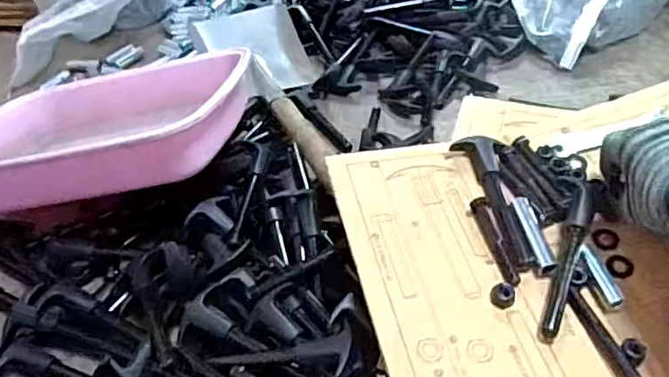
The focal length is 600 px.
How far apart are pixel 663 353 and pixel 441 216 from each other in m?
0.180

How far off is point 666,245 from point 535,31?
17.98 inches

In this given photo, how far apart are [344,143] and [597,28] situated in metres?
0.397

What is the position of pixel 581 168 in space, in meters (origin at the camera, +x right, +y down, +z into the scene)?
(0.213, -0.017, 0.507)

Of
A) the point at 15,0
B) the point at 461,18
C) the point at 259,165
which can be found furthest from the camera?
the point at 15,0

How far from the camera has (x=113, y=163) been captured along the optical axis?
0.702 metres

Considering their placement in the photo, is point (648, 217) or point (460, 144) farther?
point (460, 144)

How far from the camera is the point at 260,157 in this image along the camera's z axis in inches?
24.16

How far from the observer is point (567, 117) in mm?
561

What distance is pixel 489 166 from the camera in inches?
20.13

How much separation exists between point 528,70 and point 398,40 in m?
0.185

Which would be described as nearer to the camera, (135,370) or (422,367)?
(422,367)

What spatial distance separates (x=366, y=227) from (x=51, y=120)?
484mm

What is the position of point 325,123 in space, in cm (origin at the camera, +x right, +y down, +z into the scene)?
(-1.1, -8.0, 72.4)

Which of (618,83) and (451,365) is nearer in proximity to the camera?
(451,365)

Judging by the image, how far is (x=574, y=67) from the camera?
79.0cm

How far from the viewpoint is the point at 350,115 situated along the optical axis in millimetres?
752

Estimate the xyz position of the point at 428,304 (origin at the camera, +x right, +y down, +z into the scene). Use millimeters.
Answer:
(67, 81, 428)

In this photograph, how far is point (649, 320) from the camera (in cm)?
42.1

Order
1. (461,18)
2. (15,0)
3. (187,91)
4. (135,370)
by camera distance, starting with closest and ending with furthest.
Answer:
(135,370)
(187,91)
(461,18)
(15,0)

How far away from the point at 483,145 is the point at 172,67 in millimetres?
391

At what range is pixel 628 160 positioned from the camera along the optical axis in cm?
41.5

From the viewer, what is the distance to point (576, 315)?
0.420 metres
